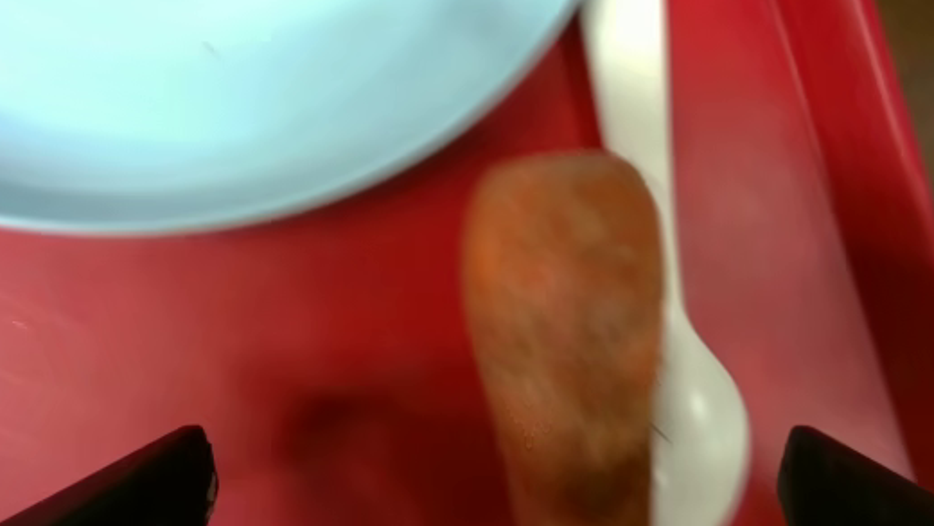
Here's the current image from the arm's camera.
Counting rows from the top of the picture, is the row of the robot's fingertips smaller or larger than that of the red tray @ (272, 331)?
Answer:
The row number is larger for the robot's fingertips.
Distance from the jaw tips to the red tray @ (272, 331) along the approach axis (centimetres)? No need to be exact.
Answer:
3 centimetres more.
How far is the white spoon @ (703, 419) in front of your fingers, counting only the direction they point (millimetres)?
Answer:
30 millimetres.
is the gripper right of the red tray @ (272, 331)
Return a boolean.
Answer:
true
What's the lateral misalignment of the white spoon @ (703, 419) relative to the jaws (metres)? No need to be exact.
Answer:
Something like 0.05 metres right.
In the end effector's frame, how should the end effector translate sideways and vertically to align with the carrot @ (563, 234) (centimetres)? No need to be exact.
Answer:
It's 1 centimetre right and 3 centimetres up in the gripper's frame.
